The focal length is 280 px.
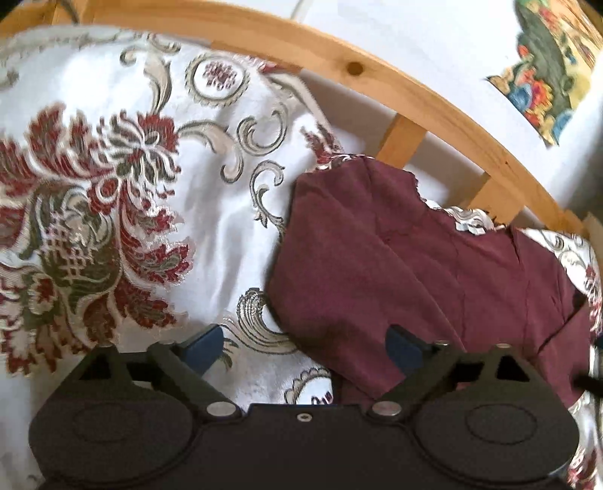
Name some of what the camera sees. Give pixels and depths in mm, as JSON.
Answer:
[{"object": "white floral brocade bedspread", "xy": [211, 210], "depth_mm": 202}]

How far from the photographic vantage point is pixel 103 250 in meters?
0.133

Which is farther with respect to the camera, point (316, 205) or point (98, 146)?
point (316, 205)

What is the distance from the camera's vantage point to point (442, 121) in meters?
0.315

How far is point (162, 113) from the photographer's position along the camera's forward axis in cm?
17.6

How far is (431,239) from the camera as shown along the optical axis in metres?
0.270

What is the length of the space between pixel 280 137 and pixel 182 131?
0.108 metres

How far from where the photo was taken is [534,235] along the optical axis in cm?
36.5

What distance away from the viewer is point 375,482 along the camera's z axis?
0.122 feet

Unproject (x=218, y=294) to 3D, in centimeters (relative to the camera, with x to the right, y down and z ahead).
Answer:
(-5.7, 2.3, 18.0)

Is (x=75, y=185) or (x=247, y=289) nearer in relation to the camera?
(x=75, y=185)

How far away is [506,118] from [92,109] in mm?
569

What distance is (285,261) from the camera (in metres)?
0.205

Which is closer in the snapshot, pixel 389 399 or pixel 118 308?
pixel 389 399

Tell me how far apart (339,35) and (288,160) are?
0.734 ft

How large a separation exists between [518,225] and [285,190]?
1.503 ft

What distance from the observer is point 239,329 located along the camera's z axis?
0.173 meters

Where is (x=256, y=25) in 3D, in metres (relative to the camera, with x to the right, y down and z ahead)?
(-0.057, -0.274, 0.240)
